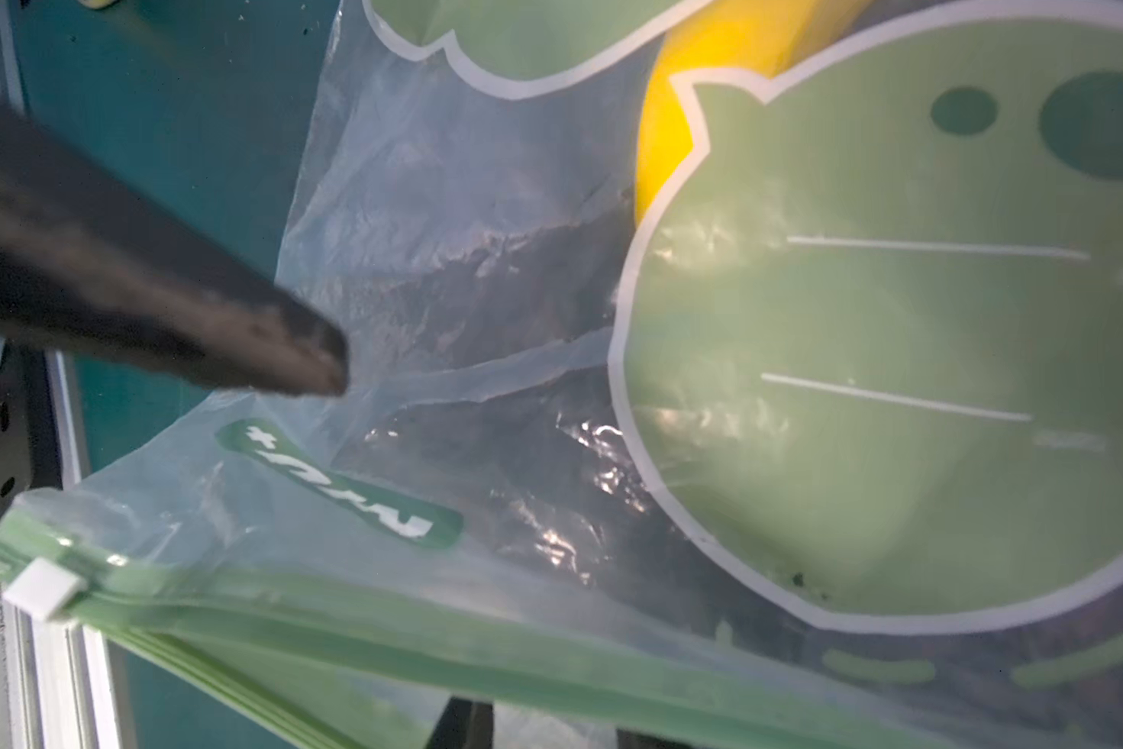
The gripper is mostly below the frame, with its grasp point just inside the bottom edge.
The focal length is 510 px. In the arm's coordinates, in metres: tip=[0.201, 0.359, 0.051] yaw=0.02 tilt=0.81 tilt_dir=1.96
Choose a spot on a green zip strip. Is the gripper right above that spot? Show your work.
Green zip strip: at (604, 670)
Where the gripper would land: (543, 705)
Gap right in the image ≈ 0.012 m
Gap up in the image ≈ 0.006 m
Image right, in the arm's axes = (cos(yaw), sin(yaw)) = (cos(0.02), sin(0.02)) = (1.000, 0.020)
Image up, in the arm's axes = (-sin(yaw), cos(yaw)) = (-0.020, 1.000)
Move = gap right × image right + gap up × image up = 0.012 × (1.000, 0.020) + 0.006 × (-0.020, 1.000) = (0.012, 0.006) m
Goal = tip + move = (0.201, 0.359) + (0.012, 0.006) = (0.213, 0.365) m
Length of the move = √(0.012² + 0.006²) = 0.013 m
Lined up (within 0.02 m)? 0.013 < 0.02, so yes
